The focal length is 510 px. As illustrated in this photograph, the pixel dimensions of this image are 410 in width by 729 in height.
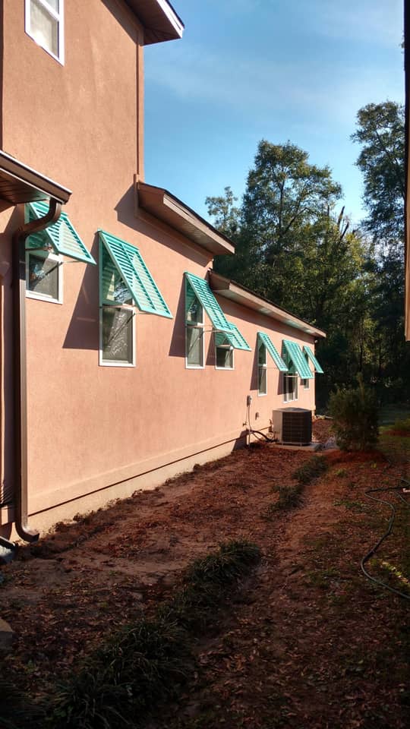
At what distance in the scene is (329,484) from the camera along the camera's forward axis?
925 cm

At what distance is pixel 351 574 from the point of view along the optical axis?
479 centimetres

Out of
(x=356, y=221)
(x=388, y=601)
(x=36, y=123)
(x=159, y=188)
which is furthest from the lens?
(x=356, y=221)

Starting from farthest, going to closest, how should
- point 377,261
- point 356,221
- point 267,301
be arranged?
point 356,221 → point 377,261 → point 267,301

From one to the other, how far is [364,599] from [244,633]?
44.5 inches

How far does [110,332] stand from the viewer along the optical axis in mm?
7520

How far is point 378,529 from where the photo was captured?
6215 millimetres

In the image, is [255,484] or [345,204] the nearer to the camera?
[255,484]

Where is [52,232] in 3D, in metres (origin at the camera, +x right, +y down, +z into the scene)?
(-1.70, -1.46, 5.67)

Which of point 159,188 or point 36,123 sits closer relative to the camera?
point 36,123

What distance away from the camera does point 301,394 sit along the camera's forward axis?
71.0ft

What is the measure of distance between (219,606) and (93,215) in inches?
206

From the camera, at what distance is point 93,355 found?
6.97 metres

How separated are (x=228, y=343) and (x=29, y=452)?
7.95 meters

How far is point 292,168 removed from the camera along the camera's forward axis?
109ft

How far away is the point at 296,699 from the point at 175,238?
8265 mm

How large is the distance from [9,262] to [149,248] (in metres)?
3.78

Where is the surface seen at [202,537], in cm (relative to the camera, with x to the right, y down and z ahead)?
(-3, 204, 605)

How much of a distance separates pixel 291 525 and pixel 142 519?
1950 mm

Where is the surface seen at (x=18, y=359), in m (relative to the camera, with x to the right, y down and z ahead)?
(-1.95, -0.05, 5.35)

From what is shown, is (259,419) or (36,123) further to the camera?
(259,419)

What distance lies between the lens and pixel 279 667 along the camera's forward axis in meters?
3.31

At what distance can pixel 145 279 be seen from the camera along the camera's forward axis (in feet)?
26.5
